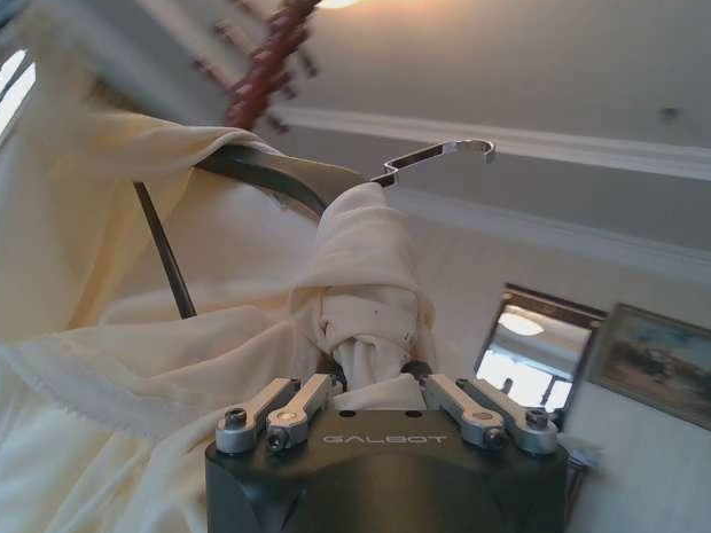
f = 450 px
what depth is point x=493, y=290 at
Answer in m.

3.705 m

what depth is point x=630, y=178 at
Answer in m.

2.660 m

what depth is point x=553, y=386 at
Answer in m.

3.224 m

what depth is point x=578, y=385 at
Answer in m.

3.152 m

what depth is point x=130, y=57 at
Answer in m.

4.090 m

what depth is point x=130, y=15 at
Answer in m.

3.483 m

